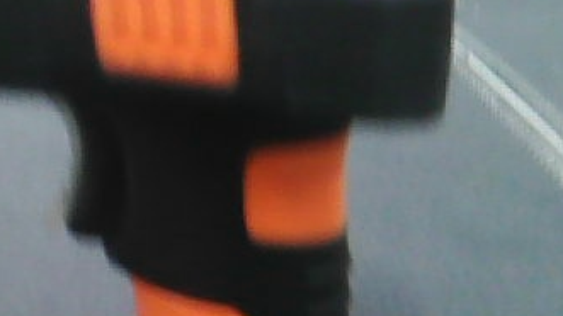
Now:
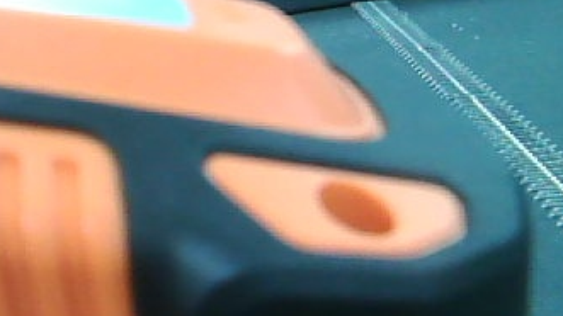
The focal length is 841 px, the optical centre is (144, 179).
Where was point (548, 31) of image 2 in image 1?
[541, 6]
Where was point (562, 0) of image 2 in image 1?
out of view
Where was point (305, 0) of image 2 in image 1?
out of view
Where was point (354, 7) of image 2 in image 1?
out of view
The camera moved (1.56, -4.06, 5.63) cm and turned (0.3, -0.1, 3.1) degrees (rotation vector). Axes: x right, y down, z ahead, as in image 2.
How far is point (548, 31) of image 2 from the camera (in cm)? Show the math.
In image 1: (541, 6)
Lens distortion: small
Corrected for the turn = (541, 6) rotated by (-0.3, 0.1, -3.1) degrees = (533, -11)
Disparity in y = -11 − 31 = -42 px
Pixels from centre = -11 − 179 = -190 px
Depth = (focal length × move down − pixels from centre × move ahead) / disparity = (841 × (-4.06) − (-190) × 5.63) / (-42) = (-3414.46 − (-1069.7)) / (-42) = -2344.76 / (-42) = 55.8 cm
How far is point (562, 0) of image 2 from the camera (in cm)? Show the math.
In image 1: out of view, so can't triangulate
Depth by eye ≈ 61.0 cm
